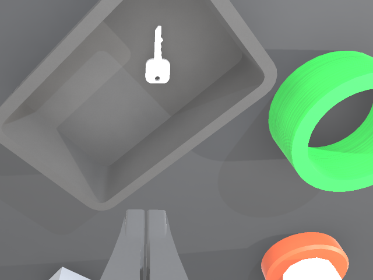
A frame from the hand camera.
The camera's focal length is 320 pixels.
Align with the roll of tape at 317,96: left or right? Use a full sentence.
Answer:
To center on the roll of tape at 317,96, the arm must translate right.
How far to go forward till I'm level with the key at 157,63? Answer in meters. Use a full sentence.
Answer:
The approach-axis offset between the TCP and the key at 157,63 is 0.161m.
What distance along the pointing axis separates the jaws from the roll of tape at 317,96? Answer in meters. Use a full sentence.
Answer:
Looking down the gripper's axis, the fingertips are behind the roll of tape at 317,96 by 0.128m.
